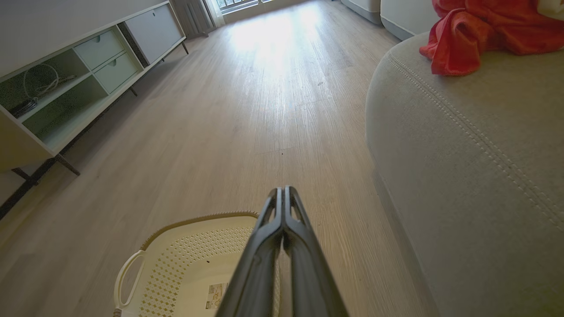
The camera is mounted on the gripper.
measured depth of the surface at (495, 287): 189mm.
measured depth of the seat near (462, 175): 229mm.
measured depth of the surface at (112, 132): 1403mm.
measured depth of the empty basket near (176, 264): 500mm.
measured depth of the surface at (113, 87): 1375mm.
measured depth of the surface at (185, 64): 2144mm.
